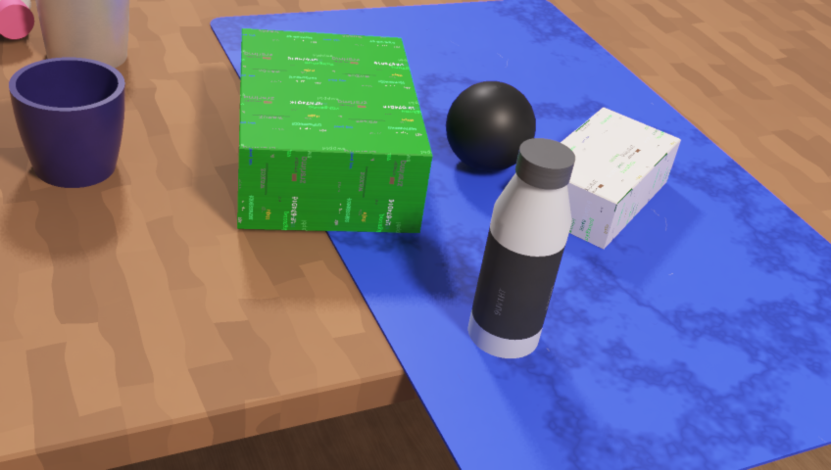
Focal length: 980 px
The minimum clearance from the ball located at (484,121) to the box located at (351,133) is 2.8 centimeters.
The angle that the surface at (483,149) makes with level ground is 89°.
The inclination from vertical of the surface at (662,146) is 90°.
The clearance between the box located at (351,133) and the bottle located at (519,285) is 8.3 centimeters.
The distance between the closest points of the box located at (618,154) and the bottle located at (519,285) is 10.0 centimeters.
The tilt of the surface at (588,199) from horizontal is 90°.
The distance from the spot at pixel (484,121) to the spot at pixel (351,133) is 10.8 centimeters.
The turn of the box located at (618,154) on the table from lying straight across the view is 56°.
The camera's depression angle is 37°.
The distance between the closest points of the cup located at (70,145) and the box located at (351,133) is 7.5 centimeters.
